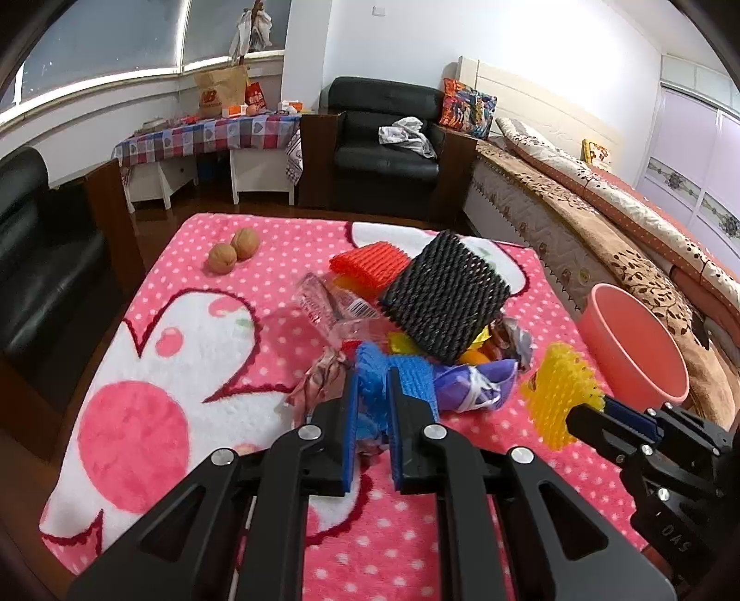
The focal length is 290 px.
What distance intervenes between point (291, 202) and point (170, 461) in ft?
5.132

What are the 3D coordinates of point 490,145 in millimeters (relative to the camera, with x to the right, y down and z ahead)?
(715, -957, 1412)

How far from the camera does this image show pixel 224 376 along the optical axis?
195 millimetres

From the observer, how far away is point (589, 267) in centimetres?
60.9

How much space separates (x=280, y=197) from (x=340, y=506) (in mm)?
1711

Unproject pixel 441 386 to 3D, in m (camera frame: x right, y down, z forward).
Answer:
(0.047, 0.055, 0.182)

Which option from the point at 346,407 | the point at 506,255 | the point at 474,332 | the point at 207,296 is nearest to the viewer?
the point at 346,407

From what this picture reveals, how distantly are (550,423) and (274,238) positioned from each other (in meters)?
0.338

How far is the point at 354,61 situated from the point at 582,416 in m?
2.198

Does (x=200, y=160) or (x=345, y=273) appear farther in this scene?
(x=200, y=160)

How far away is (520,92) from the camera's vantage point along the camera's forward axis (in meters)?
1.427

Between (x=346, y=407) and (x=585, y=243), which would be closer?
(x=346, y=407)

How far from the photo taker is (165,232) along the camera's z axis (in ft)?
4.054

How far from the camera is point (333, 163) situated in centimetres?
130.2

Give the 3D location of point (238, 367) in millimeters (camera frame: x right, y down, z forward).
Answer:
(-104, 50, 204)

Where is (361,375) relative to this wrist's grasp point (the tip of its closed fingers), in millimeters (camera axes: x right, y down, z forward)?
(-4, 0, 6)

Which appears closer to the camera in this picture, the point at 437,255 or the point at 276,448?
the point at 276,448

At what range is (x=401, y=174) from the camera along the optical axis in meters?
1.330

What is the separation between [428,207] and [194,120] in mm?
1565

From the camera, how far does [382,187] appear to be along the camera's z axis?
1.394m

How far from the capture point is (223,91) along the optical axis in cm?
120.4

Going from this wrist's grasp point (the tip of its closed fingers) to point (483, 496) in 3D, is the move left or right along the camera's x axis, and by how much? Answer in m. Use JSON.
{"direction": "right", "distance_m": 0.027}

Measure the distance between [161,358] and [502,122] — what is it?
1.989 metres

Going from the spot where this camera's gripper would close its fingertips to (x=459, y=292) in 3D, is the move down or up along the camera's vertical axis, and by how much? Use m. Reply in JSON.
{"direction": "up", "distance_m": 0.044}

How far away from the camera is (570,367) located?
11.7 centimetres

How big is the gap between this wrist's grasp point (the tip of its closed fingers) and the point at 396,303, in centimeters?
8.8

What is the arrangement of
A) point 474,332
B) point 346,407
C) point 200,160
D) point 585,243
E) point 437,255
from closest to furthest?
point 346,407
point 474,332
point 437,255
point 585,243
point 200,160
